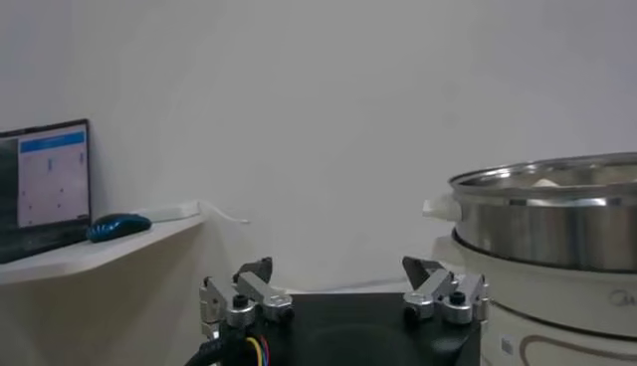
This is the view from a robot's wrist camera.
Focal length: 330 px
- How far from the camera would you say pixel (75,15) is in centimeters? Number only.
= 69.0
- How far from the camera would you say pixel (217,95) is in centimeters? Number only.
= 68.8
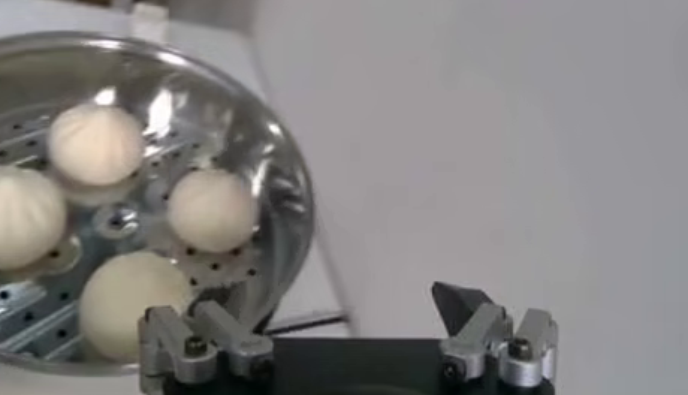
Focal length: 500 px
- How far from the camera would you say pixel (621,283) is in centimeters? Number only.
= 35.8
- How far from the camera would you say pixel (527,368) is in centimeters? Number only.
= 15.2
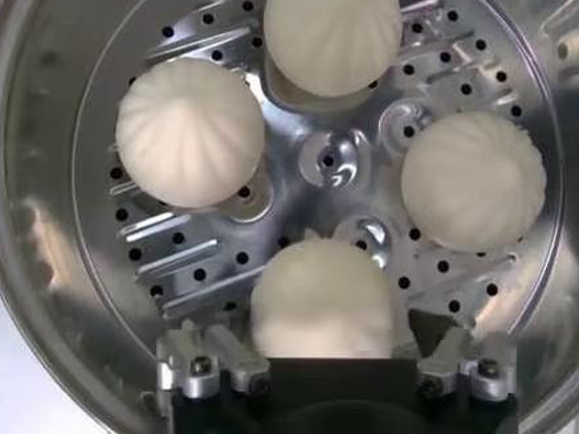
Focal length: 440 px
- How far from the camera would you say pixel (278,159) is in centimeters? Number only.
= 24.7
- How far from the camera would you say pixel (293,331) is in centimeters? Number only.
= 22.7
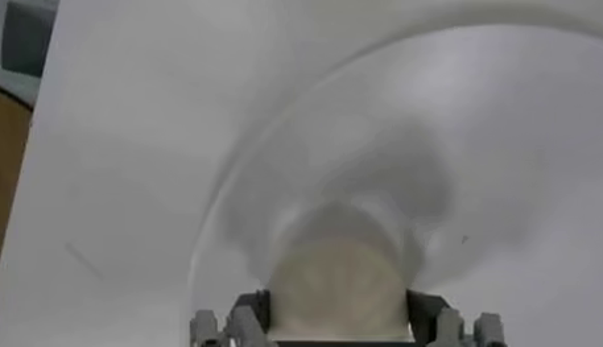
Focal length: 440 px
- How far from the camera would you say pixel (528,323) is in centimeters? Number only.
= 22.5
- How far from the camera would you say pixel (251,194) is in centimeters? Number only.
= 22.5
